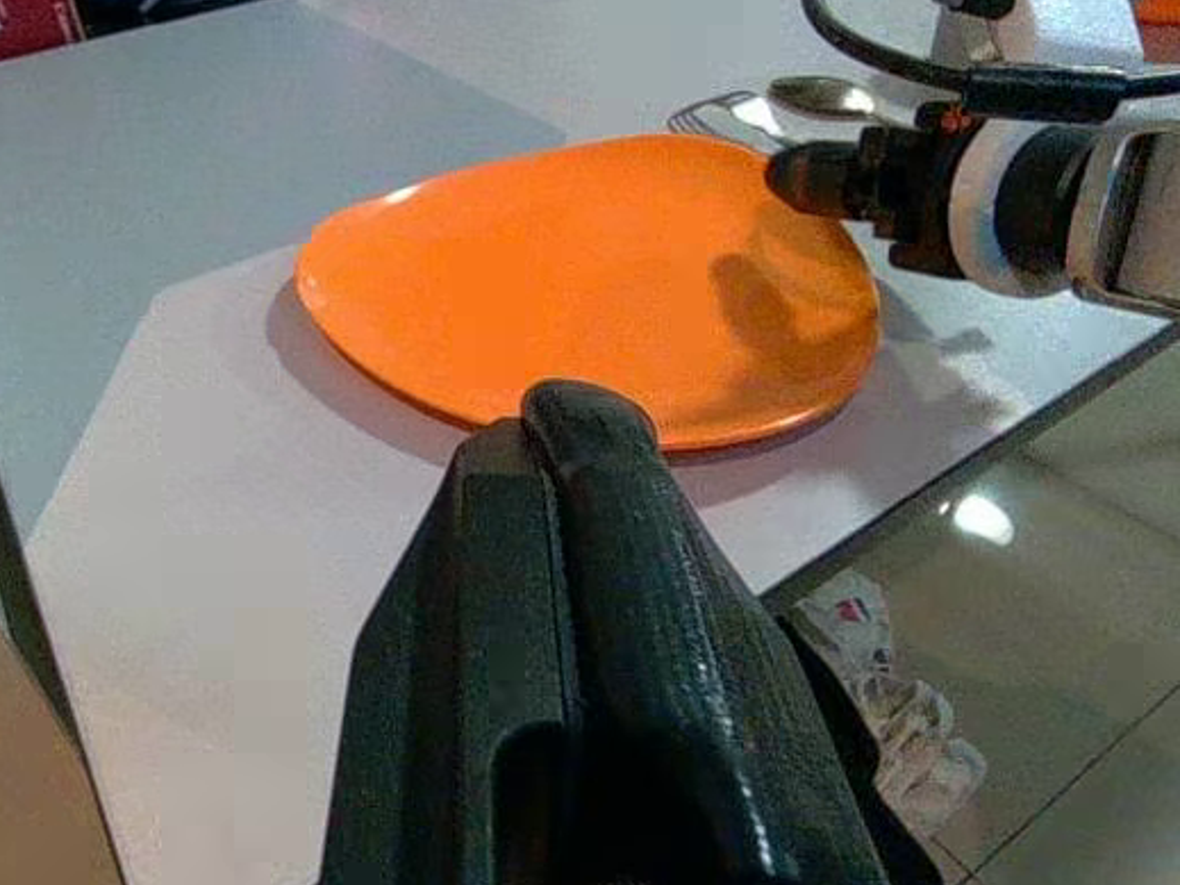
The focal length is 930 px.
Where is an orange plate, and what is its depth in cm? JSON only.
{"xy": [637, 267], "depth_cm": 38.7}
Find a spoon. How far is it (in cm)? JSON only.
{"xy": [819, 96], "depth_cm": 52.6}
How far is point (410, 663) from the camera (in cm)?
6.8
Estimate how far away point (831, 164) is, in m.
0.342
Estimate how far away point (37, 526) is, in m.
0.292
